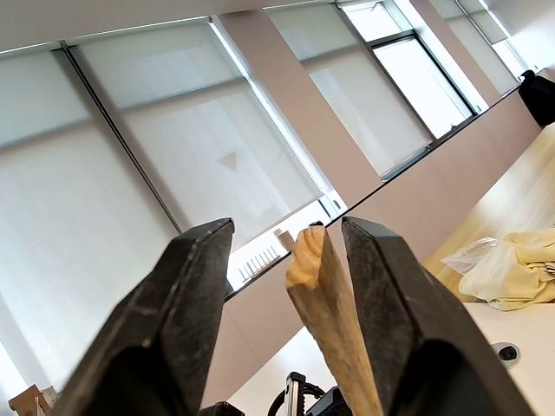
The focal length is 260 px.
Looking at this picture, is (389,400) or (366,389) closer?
(389,400)

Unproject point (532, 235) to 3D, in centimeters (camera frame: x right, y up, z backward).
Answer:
(49.0, -3.4, -51.2)

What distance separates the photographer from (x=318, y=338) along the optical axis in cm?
9.7

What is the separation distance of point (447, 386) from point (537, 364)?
48.2 centimetres

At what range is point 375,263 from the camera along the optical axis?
0.067 metres

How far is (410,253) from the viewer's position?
2.67 inches

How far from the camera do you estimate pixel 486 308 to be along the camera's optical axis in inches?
20.57

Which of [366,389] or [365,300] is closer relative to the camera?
[365,300]

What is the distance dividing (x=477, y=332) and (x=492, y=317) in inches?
23.31

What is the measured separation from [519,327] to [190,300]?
582 mm

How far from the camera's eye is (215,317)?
0.079 metres

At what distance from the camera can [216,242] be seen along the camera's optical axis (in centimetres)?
8.1

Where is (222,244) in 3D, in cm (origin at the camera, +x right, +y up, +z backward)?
(-1.9, -0.9, -8.5)

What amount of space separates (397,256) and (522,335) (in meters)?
0.531

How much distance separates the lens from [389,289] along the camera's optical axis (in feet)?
0.199

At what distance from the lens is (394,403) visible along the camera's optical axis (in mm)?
61

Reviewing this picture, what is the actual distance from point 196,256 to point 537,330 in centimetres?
56.8

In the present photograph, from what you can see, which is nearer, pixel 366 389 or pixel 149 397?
pixel 149 397

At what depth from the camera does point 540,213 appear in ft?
2.344

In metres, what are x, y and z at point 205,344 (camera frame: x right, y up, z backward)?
(-0.021, -0.034, -0.071)

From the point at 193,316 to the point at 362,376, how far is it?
7.5 centimetres
